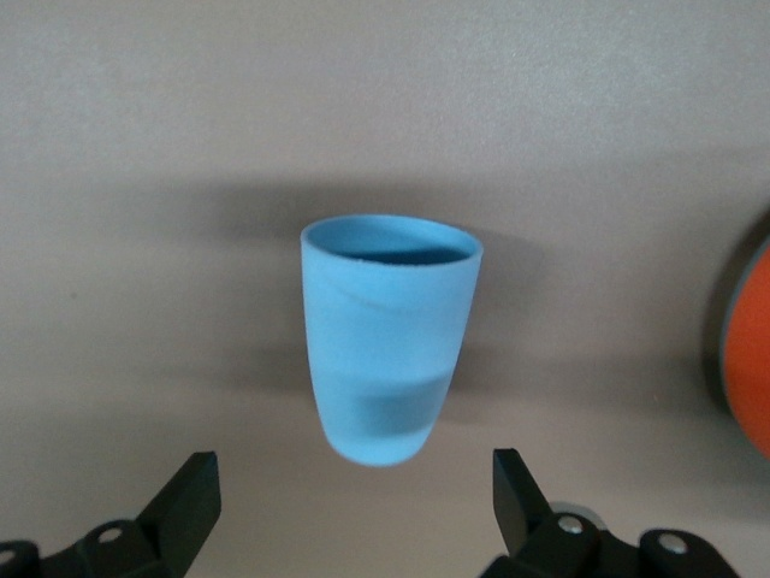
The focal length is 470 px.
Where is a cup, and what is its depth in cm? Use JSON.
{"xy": [389, 279], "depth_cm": 17.8}
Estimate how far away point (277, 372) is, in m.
0.27
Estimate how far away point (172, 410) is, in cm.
28.8
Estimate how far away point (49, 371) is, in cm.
28.8
